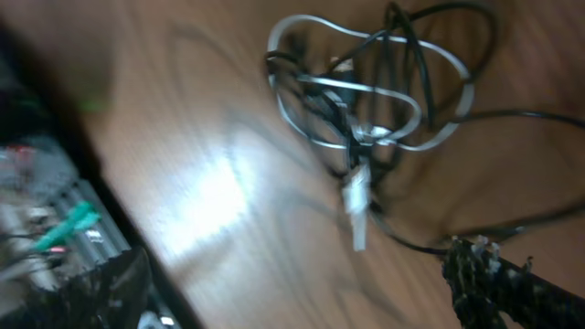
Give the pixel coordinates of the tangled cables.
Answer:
(352, 137)

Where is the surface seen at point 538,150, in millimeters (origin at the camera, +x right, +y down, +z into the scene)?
(210, -11, 248)

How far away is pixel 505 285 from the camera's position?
0.068m

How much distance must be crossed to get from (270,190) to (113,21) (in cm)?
25.1

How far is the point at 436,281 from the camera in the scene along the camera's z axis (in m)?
0.271

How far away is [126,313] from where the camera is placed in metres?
0.087

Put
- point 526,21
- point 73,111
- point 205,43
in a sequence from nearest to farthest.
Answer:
1. point 526,21
2. point 205,43
3. point 73,111

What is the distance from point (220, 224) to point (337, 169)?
0.134 metres

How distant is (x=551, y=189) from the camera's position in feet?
0.814

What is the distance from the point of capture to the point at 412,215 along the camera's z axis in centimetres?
27.1

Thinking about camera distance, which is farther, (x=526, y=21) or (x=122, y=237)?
(x=122, y=237)

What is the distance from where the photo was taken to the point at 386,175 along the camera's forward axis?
27.4cm

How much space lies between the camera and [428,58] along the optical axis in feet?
0.854

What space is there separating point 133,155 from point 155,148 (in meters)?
0.029

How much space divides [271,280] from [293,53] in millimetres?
226

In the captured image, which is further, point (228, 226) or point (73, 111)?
point (73, 111)

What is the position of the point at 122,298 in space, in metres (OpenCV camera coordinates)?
(-0.049, 0.039, 0.085)

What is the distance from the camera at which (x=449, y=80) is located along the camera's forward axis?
258mm
